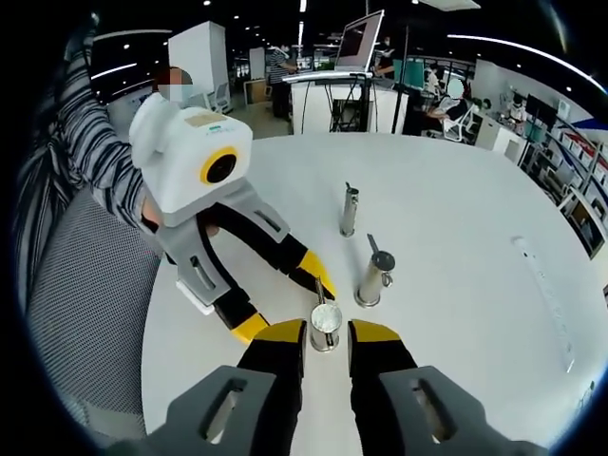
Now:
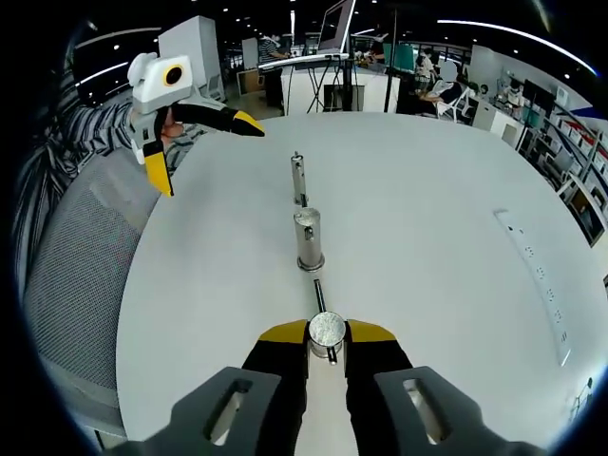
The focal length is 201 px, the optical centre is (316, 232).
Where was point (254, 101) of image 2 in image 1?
[260, 111]
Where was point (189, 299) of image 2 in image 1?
[233, 338]
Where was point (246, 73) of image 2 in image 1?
[253, 83]
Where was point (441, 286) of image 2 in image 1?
[473, 314]
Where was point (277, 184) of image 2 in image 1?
[316, 212]
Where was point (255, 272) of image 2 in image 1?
[307, 309]
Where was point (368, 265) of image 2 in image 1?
[415, 299]
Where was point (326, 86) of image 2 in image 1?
[335, 101]
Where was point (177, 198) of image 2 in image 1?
hidden
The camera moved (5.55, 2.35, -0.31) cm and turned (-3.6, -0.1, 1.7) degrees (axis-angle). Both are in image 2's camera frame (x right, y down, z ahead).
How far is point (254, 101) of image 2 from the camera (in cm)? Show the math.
In image 1: (260, 111)
Lens distortion: too large to triangulate
Estimated depth ~ 327.1 cm
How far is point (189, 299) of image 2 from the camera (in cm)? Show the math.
In image 1: (233, 338)
Lens distortion: too large to triangulate
Estimated depth ~ 16.9 cm
